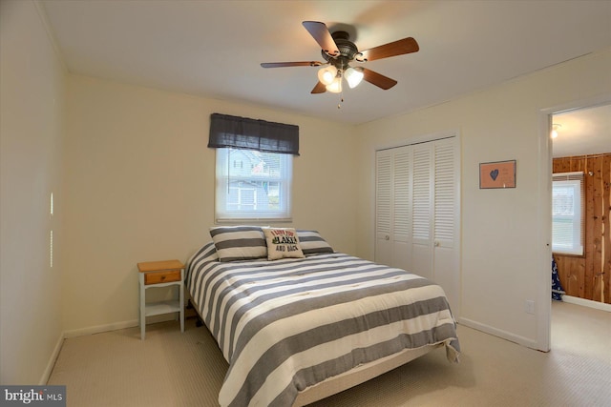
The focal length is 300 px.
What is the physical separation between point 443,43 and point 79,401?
11.1 feet

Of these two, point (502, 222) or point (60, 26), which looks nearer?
point (60, 26)

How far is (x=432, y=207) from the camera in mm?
3480

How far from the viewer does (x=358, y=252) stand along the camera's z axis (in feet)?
14.7

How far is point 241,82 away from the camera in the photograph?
292cm

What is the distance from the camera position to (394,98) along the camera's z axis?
333 cm

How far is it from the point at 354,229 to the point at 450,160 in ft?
5.52

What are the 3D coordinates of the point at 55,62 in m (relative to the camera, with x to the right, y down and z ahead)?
(-1.90, -1.07, 2.31)

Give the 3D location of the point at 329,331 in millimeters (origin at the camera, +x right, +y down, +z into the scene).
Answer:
(136, 714, 1696)

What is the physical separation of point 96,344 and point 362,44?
10.8 ft

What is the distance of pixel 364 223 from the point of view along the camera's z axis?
173 inches

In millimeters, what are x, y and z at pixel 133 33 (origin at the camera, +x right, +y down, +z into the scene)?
(-1193, -1177, 2104)

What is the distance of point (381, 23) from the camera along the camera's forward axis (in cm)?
195

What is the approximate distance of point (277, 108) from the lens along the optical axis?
370cm

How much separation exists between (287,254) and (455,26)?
2277 millimetres

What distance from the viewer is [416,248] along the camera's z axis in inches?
145

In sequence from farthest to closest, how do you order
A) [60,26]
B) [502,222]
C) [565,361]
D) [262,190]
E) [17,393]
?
[262,190] > [502,222] > [565,361] > [60,26] > [17,393]

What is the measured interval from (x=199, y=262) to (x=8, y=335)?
154 cm

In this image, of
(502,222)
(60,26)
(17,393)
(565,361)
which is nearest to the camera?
(17,393)

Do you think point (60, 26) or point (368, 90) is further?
point (368, 90)

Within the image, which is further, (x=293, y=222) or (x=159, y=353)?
(x=293, y=222)

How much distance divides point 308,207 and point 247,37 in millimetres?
2341

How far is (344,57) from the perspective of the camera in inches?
82.1
